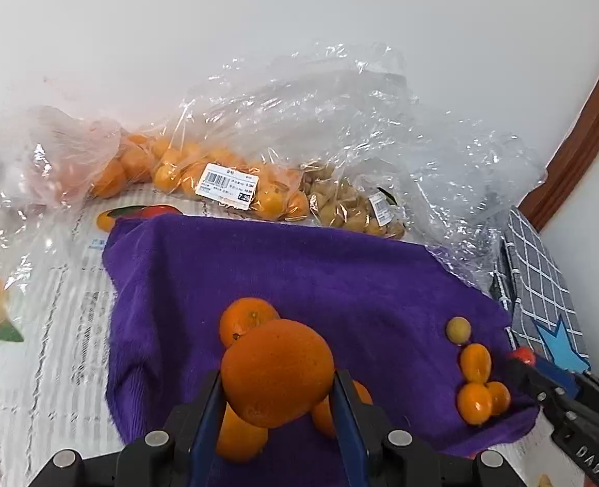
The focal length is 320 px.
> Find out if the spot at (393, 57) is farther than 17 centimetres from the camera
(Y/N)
Y
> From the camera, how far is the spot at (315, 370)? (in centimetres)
It's 9.9 centimetres away.
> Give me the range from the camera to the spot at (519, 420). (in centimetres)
Estimated at 19.5 centimetres.
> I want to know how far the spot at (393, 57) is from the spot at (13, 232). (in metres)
Somewhere around 0.449 metres.
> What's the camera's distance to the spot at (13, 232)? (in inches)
Roughly 6.7 inches.
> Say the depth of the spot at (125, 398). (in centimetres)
It's about 12.5 centimetres away.
